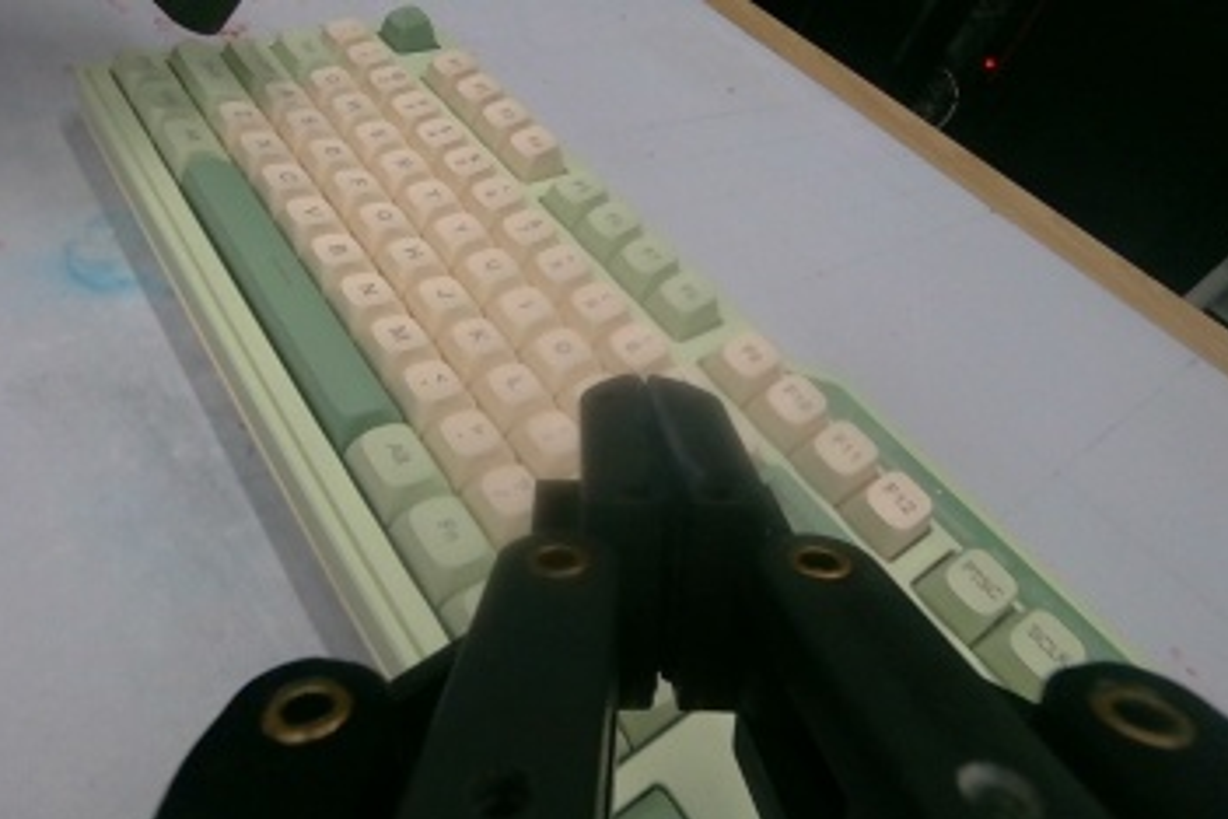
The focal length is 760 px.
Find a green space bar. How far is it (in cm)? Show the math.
Location: (330, 369)
Endpoints: (255, 317), (311, 281)
Size in the image = √((311 - 255)² + (317 - 281)²) = 67 px
Real size ≈ 1.8 cm
Distance from the camera = focal length · real size / size in the image = 760 · 1.8 / 67 = 20.4 cm
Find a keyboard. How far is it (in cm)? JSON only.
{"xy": [421, 274], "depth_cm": 22.3}
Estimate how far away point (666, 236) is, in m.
0.318
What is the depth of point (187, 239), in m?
0.221
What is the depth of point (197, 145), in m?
0.239
